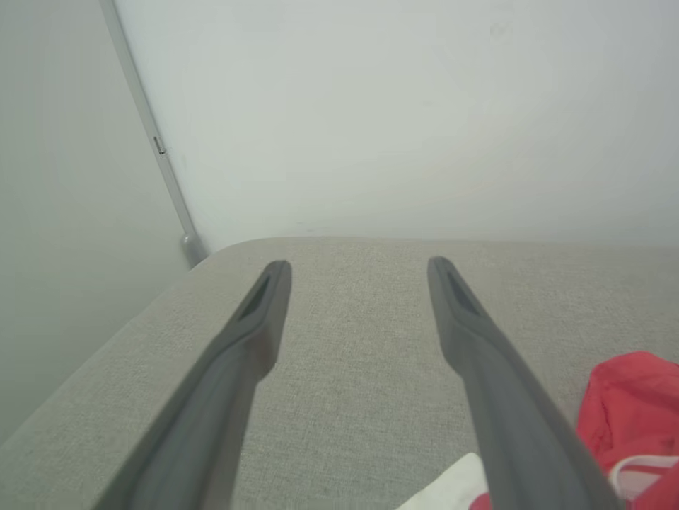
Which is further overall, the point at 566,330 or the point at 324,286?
the point at 324,286

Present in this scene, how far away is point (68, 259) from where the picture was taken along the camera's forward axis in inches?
24.03

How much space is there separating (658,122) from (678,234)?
0.207 meters

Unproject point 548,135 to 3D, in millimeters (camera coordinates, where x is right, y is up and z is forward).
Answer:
(337, 193, 522)

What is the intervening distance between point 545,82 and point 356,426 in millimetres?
544

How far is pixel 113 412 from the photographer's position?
0.965 feet

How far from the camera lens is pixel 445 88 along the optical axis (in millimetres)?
539

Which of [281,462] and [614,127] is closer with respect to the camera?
[281,462]

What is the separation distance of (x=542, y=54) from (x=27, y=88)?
76.4 cm

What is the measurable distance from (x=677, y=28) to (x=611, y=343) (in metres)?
0.476

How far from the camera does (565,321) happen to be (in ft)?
0.950

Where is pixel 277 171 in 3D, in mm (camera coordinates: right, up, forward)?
(-126, 171, 718)

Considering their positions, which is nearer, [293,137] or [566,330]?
[566,330]

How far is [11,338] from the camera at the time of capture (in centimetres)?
53.9

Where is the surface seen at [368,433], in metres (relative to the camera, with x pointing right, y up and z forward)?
(0.020, -0.121, 0.237)

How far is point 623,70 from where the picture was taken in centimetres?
44.6

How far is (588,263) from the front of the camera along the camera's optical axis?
1.207 feet

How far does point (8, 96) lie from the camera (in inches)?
19.93

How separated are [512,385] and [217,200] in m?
0.820

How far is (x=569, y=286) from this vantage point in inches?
13.09

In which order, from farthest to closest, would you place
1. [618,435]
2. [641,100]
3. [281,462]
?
[641,100] → [281,462] → [618,435]

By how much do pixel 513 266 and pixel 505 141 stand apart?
10.67 inches

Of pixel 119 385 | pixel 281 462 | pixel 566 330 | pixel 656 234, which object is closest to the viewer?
pixel 281 462
